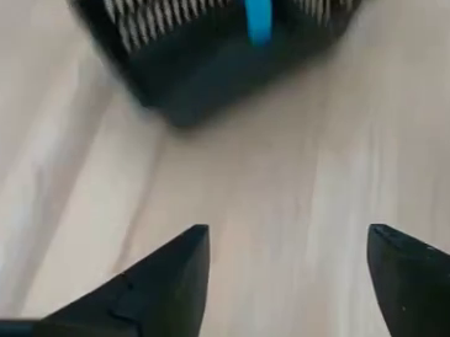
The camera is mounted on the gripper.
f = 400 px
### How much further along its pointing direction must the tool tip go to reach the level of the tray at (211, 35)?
Roughly 8.1 in ahead of the tips.

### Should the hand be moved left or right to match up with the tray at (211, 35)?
Left!

